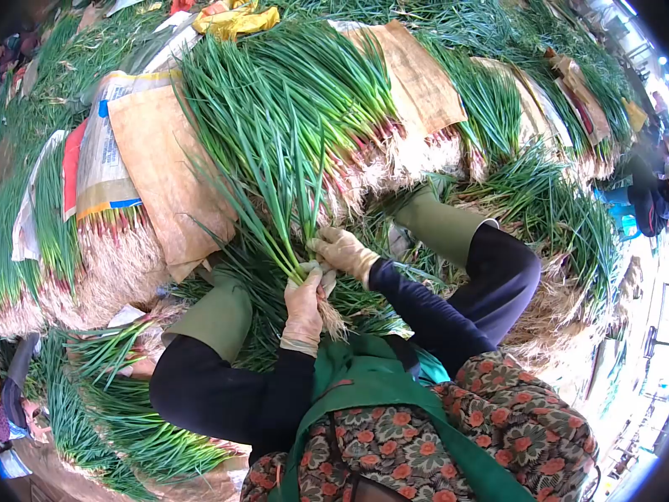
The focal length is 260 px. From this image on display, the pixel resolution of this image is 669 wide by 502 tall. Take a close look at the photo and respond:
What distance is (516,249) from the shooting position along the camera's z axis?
40.4cm

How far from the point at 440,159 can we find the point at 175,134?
2.438 ft

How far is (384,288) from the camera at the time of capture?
0.400 m

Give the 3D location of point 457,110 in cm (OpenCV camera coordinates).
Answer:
(36.9, -41.4, 61.7)

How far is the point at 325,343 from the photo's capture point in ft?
1.659

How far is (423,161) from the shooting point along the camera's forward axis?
26.52 inches

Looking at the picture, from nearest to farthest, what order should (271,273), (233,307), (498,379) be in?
1. (498,379)
2. (233,307)
3. (271,273)

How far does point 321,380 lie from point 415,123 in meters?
0.670

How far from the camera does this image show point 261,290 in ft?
2.059

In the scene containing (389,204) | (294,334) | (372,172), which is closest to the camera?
(294,334)

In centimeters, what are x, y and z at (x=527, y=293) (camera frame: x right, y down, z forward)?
(36.4, 8.0, 37.9)

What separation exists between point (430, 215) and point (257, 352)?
56.8 centimetres

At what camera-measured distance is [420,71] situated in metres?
0.615

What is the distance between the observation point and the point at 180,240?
0.515 meters

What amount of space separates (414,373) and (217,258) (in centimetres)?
52.5

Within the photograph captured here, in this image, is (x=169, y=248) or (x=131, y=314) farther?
(x=131, y=314)

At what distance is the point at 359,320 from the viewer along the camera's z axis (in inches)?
24.07

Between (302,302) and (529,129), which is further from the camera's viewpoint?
(529,129)

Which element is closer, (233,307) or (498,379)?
(498,379)

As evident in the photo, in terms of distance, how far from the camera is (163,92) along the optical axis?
1.550ft

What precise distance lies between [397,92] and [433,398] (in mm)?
730

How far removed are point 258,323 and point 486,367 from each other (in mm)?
526

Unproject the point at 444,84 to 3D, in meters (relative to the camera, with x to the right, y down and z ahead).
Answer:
(0.344, -0.511, 0.615)
